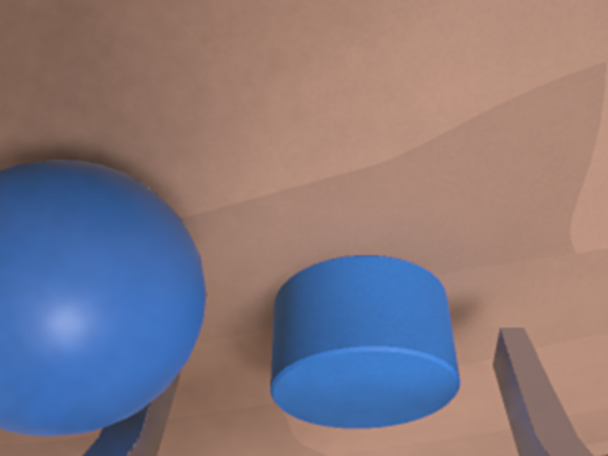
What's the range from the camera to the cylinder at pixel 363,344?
10.4 cm.
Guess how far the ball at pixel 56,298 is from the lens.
7.3 cm.
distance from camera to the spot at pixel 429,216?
10.8 cm.
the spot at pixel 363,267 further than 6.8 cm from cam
Yes.
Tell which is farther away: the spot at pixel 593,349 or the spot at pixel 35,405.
The spot at pixel 593,349.
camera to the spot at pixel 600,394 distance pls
16.7 cm.
